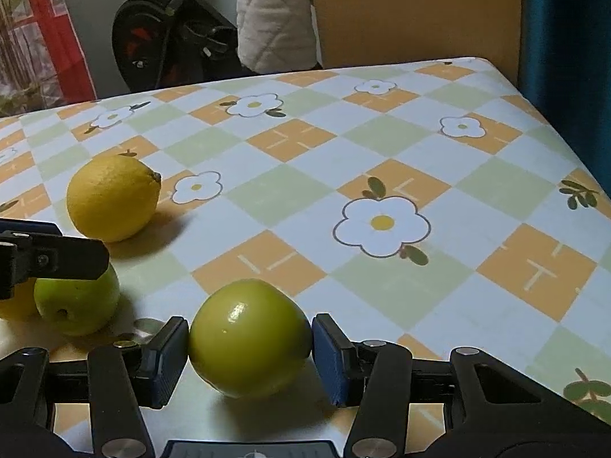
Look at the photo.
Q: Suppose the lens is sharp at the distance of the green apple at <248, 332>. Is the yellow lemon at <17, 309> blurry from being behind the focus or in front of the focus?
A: behind the focus
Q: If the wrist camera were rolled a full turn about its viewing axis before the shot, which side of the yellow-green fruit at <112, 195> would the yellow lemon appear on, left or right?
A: left
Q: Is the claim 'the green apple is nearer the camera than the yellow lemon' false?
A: no
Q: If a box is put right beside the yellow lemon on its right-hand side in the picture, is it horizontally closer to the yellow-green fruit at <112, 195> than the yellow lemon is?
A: yes
